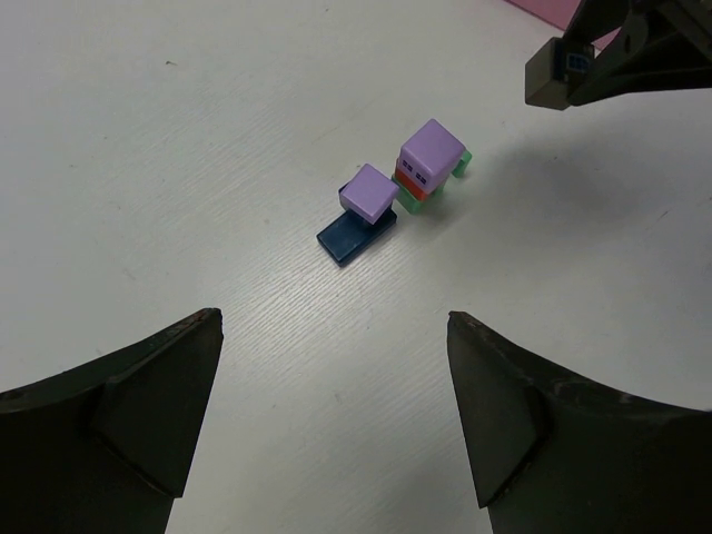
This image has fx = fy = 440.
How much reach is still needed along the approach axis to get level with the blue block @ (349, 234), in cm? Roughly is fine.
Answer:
It's 16 cm.
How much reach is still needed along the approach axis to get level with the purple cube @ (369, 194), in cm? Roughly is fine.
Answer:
It's 15 cm.
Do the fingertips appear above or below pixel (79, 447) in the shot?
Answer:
The fingertips appear above pixel (79, 447) in the shot.
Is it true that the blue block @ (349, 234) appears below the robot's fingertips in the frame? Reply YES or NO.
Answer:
NO.
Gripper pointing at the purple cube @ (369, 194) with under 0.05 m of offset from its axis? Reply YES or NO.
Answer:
NO
